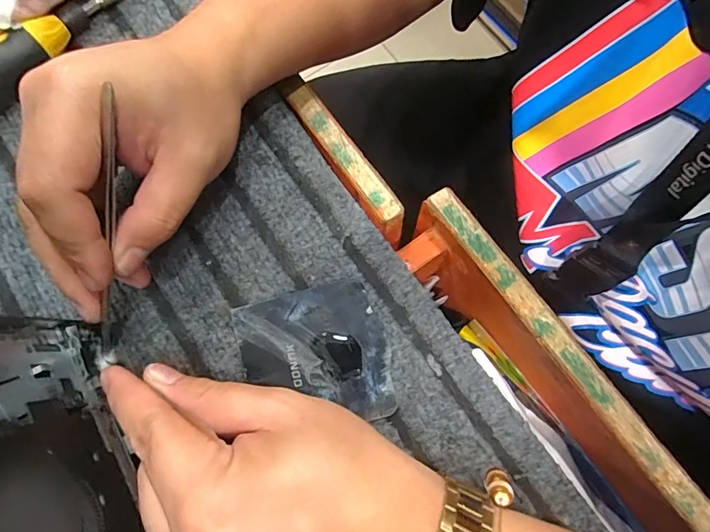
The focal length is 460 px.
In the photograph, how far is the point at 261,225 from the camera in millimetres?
275

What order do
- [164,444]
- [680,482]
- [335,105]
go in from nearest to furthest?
1. [164,444]
2. [680,482]
3. [335,105]

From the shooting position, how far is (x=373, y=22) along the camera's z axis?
309 mm

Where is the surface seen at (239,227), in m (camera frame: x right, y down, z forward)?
(-0.069, -0.023, 0.275)

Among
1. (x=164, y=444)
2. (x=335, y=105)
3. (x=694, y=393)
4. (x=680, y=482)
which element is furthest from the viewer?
(x=335, y=105)

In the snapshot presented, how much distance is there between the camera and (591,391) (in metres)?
0.252

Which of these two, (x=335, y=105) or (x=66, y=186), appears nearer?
(x=66, y=186)

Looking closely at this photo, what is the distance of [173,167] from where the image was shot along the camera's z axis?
214 mm

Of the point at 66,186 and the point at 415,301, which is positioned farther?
the point at 415,301

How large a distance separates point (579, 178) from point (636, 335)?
4.30 inches

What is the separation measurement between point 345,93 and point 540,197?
26.1 centimetres

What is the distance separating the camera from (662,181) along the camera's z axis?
25.1 centimetres

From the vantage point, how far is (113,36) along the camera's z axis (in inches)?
12.38

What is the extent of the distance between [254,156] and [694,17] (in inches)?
9.30

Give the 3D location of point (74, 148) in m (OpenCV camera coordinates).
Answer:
(-0.111, -0.046, 0.181)

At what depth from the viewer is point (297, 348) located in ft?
0.831

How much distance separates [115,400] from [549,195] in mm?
289

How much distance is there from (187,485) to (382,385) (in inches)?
4.64

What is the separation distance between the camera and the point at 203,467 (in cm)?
16.1

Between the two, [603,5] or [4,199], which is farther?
[4,199]

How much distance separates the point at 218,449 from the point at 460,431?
13.2cm

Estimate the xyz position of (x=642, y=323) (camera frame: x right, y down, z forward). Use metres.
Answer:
(0.184, 0.037, 0.294)

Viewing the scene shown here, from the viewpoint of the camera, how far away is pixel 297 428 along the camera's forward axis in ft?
0.592
